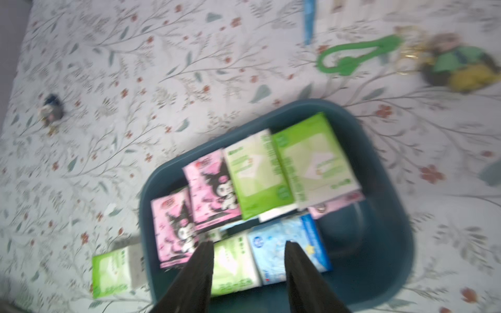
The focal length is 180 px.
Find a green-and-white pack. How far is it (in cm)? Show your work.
Location: (317, 167)
Endpoints: (286, 175), (342, 149)
Apparent size = √((342 − 286)² + (175 − 149)²) = 62 px
True size ≈ 5.3 cm
Distance from the camera = focal length × true size / apparent size = 180 × 5.3 / 62 = 15.4 cm
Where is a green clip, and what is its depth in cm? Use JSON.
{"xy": [387, 43], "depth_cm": 20.9}
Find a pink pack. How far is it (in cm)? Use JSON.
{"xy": [216, 208], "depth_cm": 17.6}
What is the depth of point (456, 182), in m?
0.174
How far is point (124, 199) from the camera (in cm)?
29.3
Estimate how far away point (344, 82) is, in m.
0.219
